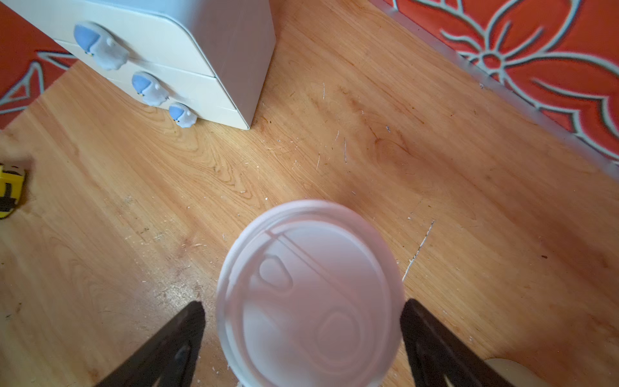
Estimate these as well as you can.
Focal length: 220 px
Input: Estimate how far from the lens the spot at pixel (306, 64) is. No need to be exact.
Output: Around 32 cm.
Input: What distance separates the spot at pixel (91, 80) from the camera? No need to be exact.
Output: I'd say 33 cm.
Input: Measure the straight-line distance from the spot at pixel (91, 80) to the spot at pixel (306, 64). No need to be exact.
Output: I'd say 33 cm.
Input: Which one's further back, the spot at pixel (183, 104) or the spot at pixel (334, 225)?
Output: The spot at pixel (183, 104) is farther.
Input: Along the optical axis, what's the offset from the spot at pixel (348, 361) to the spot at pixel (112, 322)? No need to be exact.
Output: The spot at pixel (112, 322) is 18 cm farther back.
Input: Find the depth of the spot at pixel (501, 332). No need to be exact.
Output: 24 cm or so.
